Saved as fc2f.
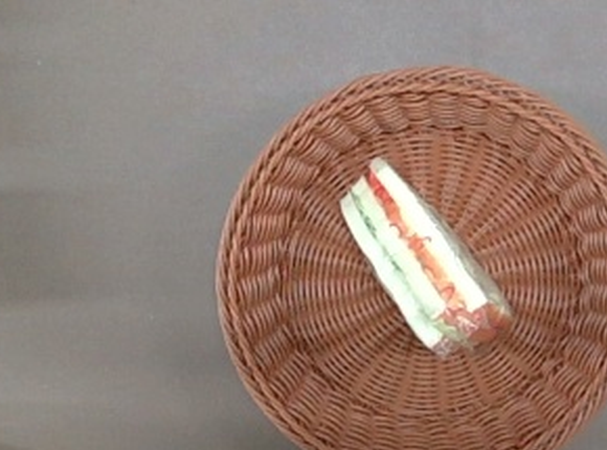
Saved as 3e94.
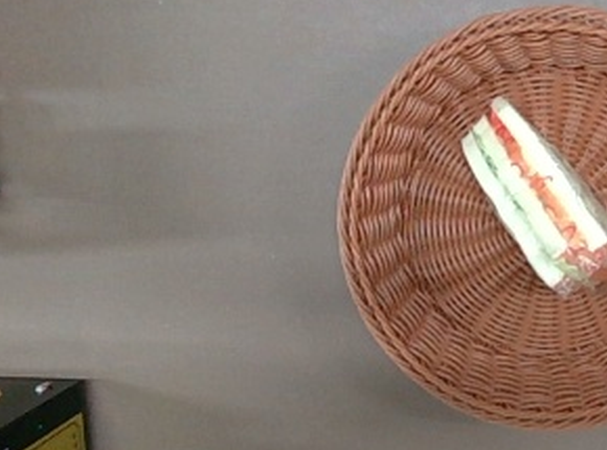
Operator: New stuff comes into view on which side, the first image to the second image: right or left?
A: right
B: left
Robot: B
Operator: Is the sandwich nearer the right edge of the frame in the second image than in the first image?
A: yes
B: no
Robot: A
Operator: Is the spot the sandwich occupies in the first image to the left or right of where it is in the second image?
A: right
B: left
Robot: B
